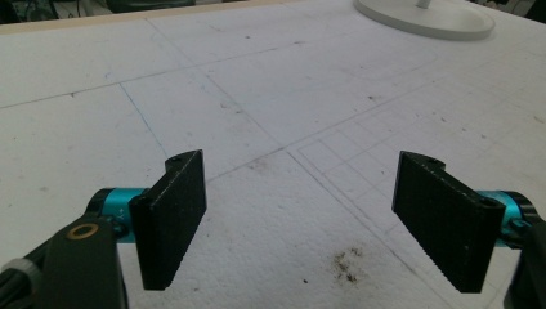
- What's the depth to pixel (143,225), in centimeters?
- 6.7 cm
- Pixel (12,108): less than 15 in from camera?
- Yes
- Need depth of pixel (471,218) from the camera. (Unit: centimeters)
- 6.8 cm
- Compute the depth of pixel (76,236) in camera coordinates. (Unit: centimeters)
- 6.0 cm
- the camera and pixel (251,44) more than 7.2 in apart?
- Yes
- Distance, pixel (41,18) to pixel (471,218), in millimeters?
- 1727 mm
